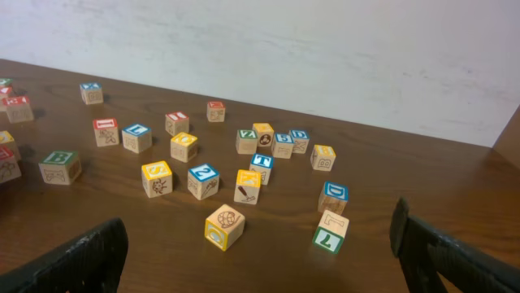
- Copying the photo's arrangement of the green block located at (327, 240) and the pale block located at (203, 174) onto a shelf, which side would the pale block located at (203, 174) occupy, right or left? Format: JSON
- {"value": "left"}
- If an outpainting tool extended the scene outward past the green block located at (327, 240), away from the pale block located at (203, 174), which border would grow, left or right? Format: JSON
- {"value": "right"}
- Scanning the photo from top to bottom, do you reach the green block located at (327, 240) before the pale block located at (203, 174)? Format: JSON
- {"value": "no"}
